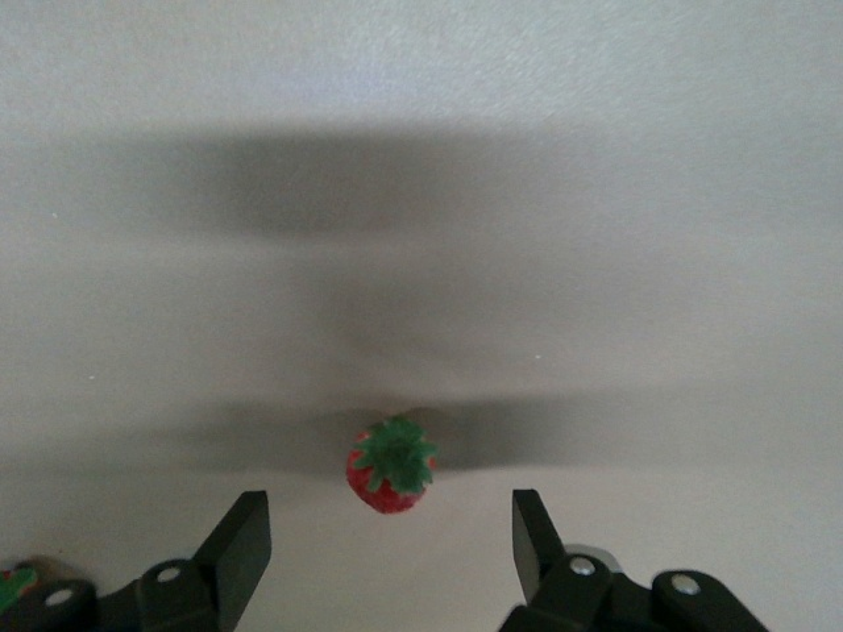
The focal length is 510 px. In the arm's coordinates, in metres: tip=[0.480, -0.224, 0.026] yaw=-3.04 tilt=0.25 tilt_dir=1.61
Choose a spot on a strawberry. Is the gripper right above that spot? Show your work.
Strawberry: pixel (390, 464)
Where the gripper would land: (394, 471)
Gap right in the image ≈ -0.001 m
Gap up in the image ≈ 0.001 m
Image right, in the arm's axes = (cos(yaw), sin(yaw)) = (cos(-3.04), sin(-3.04)) = (-0.995, -0.101)
Image up, in the arm's axes = (-sin(yaw), cos(yaw)) = (0.101, -0.995)
Move = gap right × image right + gap up × image up = -0.001 × (-0.995, -0.101) + 0.001 × (0.101, -0.995) = (0.001, -0.001) m
Target = tip + move = (0.480, -0.224) + (0.001, -0.001) = (0.481, -0.225) m
Length of the move = √(0.001² + (-0.001)²) = 0.001 m
Lined up (within 0.02 m)? 0.001 < 0.02, so yes
